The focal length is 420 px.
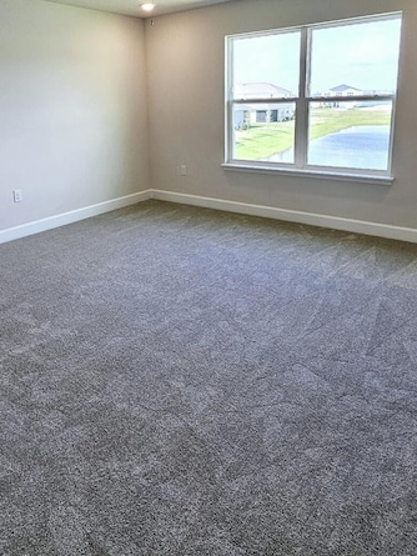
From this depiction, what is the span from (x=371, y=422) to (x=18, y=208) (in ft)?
12.5

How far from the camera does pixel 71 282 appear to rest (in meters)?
3.39

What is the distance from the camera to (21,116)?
4.04m

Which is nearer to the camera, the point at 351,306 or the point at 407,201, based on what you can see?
the point at 351,306

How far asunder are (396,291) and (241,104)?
277 centimetres

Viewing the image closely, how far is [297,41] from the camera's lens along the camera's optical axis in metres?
4.16

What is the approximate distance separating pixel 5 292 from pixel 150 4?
11.2 feet

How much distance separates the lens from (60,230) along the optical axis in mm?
4623

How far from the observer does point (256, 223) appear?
4864 millimetres

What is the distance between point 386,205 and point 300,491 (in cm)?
325

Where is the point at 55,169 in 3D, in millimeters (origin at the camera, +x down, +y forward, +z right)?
(-1275, 4557, -1778)

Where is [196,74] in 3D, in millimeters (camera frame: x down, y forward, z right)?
(-2551, 4838, -148)

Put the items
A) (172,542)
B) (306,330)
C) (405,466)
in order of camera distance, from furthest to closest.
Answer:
(306,330), (405,466), (172,542)

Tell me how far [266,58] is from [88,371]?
12.6 feet

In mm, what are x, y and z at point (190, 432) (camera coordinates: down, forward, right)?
(644, 2040, -97)

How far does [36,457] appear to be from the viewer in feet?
6.17

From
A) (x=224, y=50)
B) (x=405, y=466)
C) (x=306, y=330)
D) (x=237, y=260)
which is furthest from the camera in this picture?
(x=224, y=50)

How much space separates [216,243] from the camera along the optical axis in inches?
167

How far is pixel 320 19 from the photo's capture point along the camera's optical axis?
391 centimetres

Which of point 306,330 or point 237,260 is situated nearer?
point 306,330

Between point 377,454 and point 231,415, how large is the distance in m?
0.61

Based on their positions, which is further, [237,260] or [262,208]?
[262,208]

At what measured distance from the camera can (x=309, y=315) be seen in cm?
300
